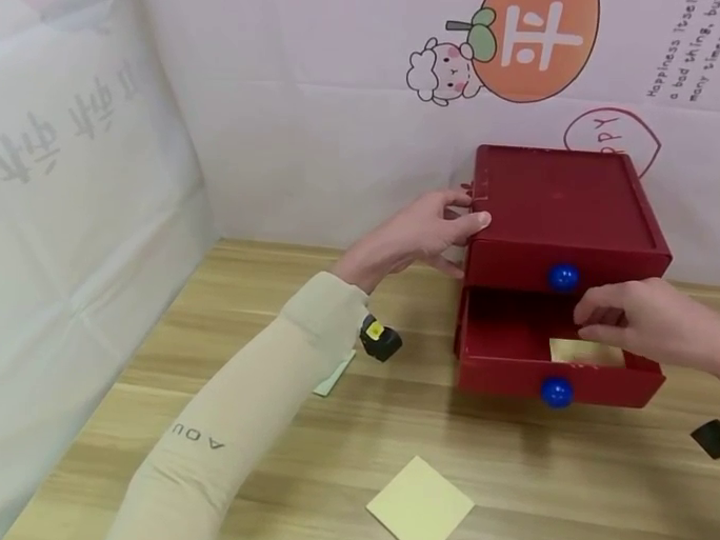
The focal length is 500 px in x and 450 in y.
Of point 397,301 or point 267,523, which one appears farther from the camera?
point 397,301

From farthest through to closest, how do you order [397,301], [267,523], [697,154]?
[397,301]
[697,154]
[267,523]

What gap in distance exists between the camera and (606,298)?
0.426m

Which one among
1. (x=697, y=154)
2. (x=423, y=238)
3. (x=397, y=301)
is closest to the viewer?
(x=423, y=238)

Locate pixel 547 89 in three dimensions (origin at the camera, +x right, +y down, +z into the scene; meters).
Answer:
(0.211, -0.226, 0.537)

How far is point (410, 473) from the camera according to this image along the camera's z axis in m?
0.524

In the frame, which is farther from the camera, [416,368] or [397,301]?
[397,301]

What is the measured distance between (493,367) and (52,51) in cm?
51.6

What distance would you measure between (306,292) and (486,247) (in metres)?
0.182

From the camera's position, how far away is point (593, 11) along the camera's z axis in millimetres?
463

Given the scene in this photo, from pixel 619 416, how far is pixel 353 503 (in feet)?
1.032

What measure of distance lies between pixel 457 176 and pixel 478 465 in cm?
38.4

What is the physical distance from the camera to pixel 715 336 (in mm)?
352

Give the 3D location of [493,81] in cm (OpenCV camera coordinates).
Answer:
(15.0, -23.5, 54.1)

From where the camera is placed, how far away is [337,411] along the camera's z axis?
1.932 ft

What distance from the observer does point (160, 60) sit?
0.598m

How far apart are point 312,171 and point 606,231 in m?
0.388

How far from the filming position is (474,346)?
0.557 m

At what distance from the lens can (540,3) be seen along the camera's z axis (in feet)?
1.532

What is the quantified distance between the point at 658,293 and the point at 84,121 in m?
0.557

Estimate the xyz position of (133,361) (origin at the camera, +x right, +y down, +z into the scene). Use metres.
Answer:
(-0.286, 0.127, 0.666)

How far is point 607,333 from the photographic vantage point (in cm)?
44.8
